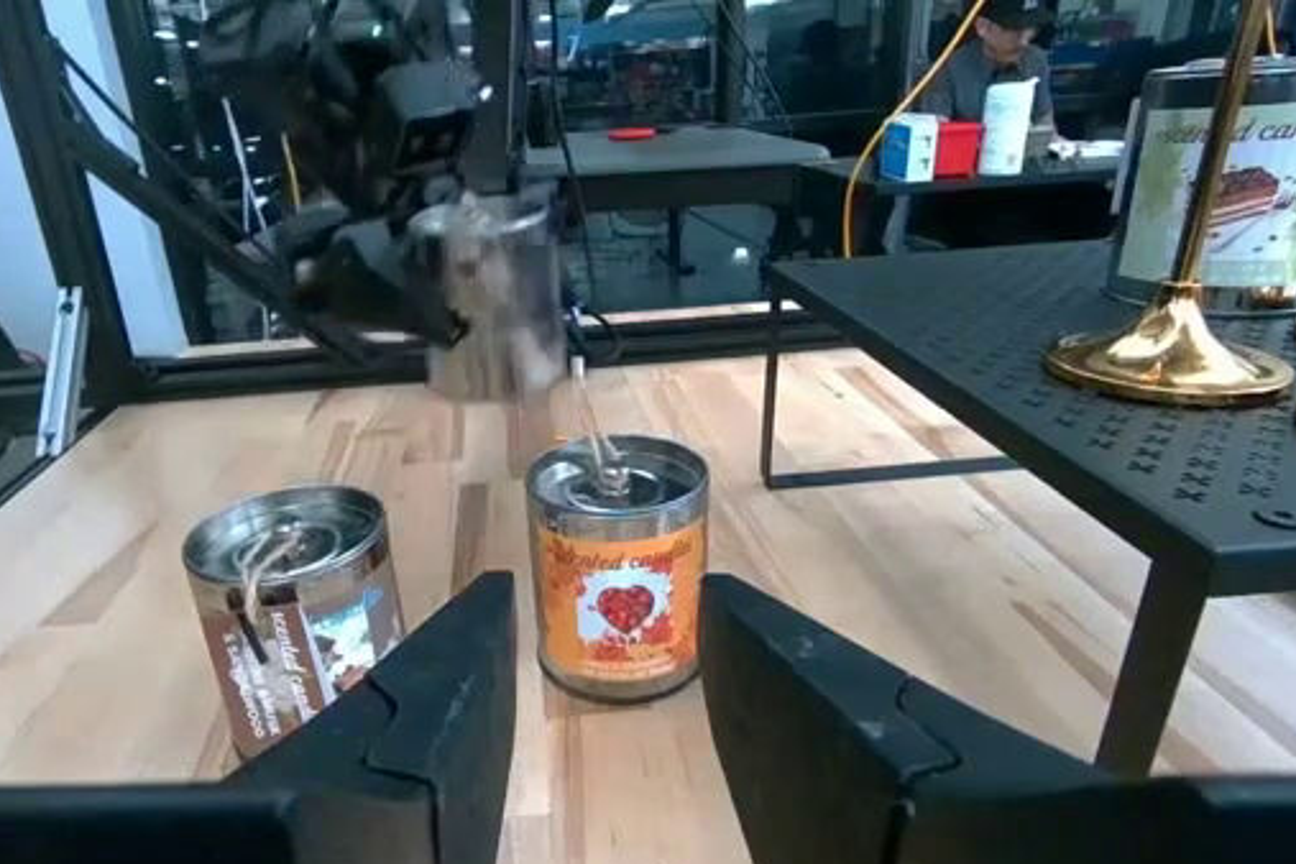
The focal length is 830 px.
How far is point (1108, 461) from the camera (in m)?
0.21
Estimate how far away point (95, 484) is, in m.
0.62
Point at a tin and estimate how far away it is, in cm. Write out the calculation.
Position in the image: (297, 637)
Endpoints: (205, 640), (394, 587)
Apparent size = √((394 - 205)² + (640 - 587)²) = 196 px
True size ≈ 7.0 cm
Distance = focal length · true size / apparent size = 830 · 7.0 / 196 = 29.6 cm
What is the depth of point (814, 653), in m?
0.08
